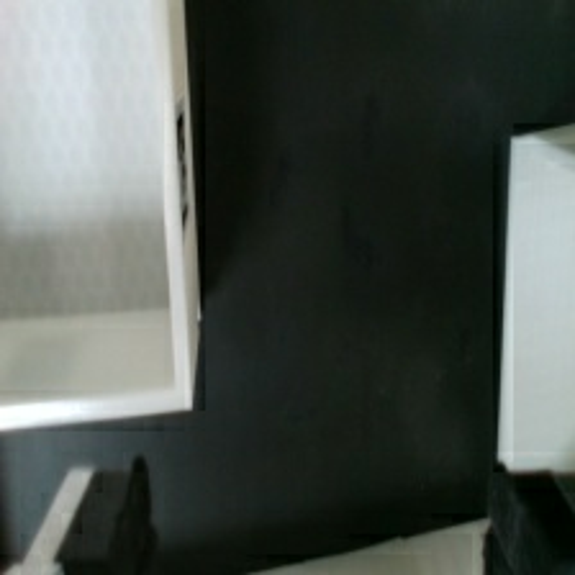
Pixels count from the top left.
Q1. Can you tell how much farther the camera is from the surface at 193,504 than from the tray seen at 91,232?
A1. Roughly 0.032 m.

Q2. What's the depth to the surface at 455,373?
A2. Roughly 0.201 m.

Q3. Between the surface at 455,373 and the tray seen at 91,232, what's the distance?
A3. Roughly 0.170 m.

